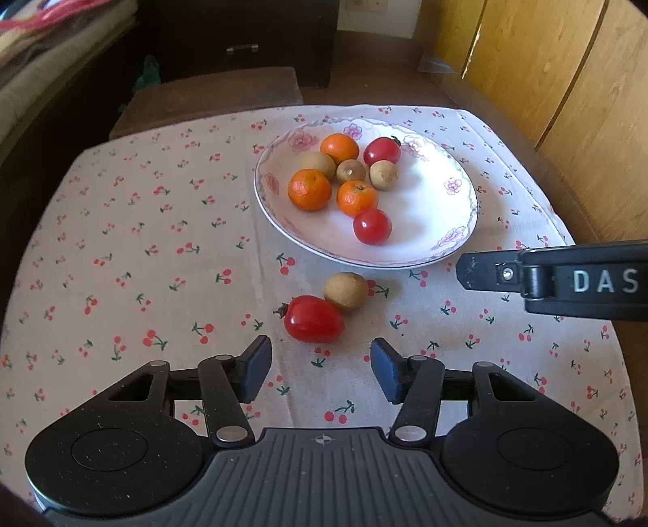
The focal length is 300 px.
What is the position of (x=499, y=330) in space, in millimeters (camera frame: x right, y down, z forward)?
(137, 43, 204)

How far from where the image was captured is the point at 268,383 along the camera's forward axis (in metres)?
0.177

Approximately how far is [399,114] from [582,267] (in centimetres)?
35.5

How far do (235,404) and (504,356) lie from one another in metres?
0.201

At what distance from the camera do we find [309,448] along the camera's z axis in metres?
0.057

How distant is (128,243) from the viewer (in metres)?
0.221

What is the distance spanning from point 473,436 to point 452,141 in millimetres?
367

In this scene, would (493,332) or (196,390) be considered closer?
(196,390)

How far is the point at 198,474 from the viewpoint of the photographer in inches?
1.85

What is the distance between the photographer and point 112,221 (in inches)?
9.15

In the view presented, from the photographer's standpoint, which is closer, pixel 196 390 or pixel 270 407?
pixel 196 390

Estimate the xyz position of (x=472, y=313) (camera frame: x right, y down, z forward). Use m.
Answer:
(0.114, 0.030, 0.210)

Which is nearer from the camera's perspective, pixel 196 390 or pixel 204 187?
pixel 196 390

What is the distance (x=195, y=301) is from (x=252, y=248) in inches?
2.36

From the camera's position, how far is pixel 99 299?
0.190 m

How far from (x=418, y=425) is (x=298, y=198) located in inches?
7.72

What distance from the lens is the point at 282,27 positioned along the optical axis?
2.137ft

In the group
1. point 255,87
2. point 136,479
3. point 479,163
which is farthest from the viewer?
point 255,87

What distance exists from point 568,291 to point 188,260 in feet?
0.759

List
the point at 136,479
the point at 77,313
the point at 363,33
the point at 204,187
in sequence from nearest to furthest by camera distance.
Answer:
1. the point at 136,479
2. the point at 77,313
3. the point at 204,187
4. the point at 363,33

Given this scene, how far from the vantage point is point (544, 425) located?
5.3 cm

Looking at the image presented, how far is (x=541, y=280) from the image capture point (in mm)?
76

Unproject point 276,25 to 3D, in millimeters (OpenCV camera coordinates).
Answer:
(-135, -710, 642)
